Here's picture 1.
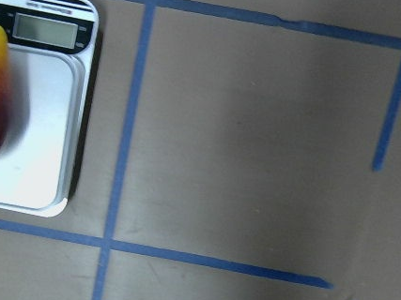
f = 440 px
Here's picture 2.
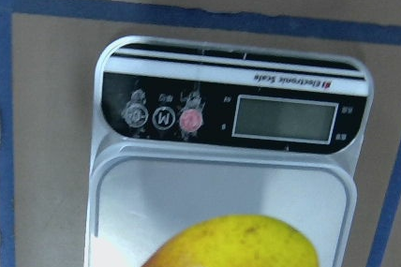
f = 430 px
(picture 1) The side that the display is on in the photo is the left.
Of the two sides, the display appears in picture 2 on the right.
